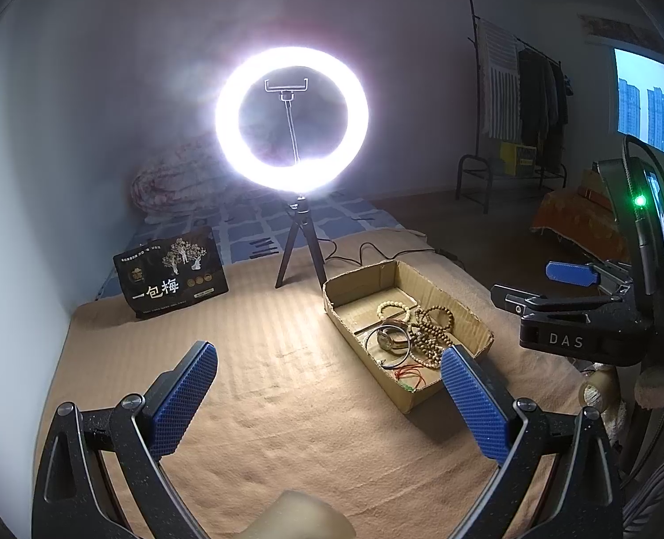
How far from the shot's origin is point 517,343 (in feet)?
1.28

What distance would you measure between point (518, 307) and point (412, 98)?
2.01 m

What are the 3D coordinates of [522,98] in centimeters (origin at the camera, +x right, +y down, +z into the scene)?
(154.0, -136.1, 146.0)

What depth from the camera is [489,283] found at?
1058mm

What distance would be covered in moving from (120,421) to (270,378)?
1.168 ft

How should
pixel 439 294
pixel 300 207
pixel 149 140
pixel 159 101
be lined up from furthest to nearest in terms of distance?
pixel 149 140 > pixel 159 101 > pixel 300 207 > pixel 439 294

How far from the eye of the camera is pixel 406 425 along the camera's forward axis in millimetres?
302

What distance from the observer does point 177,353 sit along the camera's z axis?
420 mm

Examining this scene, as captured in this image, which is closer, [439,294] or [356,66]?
[439,294]

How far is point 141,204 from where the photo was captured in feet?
3.16

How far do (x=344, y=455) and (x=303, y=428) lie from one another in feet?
0.21

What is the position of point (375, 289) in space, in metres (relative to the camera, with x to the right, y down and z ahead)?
(0.085, 0.039, 0.534)

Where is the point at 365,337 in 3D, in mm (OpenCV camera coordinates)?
(56, 112, 438)

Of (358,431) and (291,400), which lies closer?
(358,431)

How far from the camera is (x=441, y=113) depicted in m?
1.76

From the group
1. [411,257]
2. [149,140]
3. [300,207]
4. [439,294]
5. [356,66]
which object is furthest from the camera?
[356,66]

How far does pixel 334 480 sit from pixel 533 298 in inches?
10.98

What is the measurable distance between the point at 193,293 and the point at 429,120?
2.01 m

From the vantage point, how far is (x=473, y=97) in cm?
174.6

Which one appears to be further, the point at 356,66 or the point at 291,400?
the point at 356,66

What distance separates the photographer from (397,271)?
0.53 m

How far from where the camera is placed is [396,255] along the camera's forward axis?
2.179 ft

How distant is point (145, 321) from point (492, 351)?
684mm
